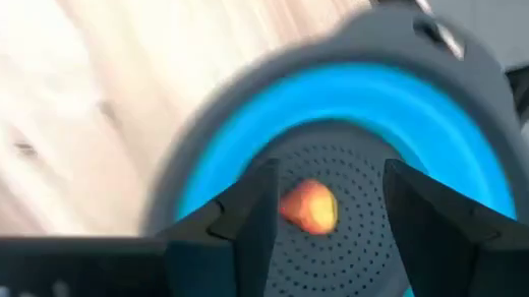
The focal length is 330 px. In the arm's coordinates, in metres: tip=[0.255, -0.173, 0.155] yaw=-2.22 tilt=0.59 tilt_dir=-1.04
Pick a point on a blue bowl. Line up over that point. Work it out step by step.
Blue bowl: pixel (454, 134)
Going straight down, the gripper lands at: (274, 173)
Offset right in the image ≈ 0.098 m
Offset up in the image ≈ 0.023 m
Image right, in the arm's axes = (cos(yaw), sin(yaw)) = (cos(-2.22), sin(-2.22)) = (-0.605, -0.797)
Image up, in the arm's axes = (-sin(yaw), cos(yaw)) = (0.797, -0.605)
Move = offset right × image right + offset up × image up = 0.098 × (-0.605, -0.797) + 0.023 × (0.797, -0.605) = (-0.041, -0.092) m
Goal = tip + move = (0.255, -0.173) + (-0.041, -0.092) = (0.214, -0.265) m
Length of the move = √((-0.041)² + (-0.092)²) = 0.101 m
Lined up already (within 0.02 m)? 0.101 ≥ 0.02, so no
